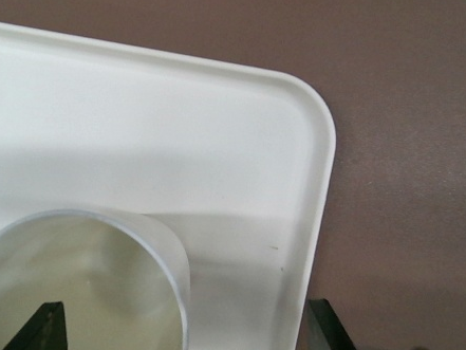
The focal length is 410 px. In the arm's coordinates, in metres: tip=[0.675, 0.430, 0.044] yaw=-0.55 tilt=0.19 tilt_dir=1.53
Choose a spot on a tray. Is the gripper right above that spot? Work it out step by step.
Tray: at (14, 122)
Where the gripper would land: (194, 288)
Offset right in the picture ≈ -0.097 m
Offset up in the picture ≈ 0.082 m
Picture right, in the arm's axes = (cos(yaw), sin(yaw)) = (cos(-0.55), sin(-0.55)) = (0.853, -0.523)
Picture up, in the arm's axes = (-sin(yaw), cos(yaw)) = (0.523, 0.853)
Move = offset right × picture right + offset up × picture up = -0.097 × (0.853, -0.523) + 0.082 × (0.523, 0.853) = (-0.040, 0.121) m
Goal = tip + move = (0.675, 0.430) + (-0.040, 0.121) = (0.635, 0.551) m
Length of the move = √((-0.040)² + 0.121²) = 0.127 m
Lined up (within 0.02 m)? 0.127 ≥ 0.02, so no
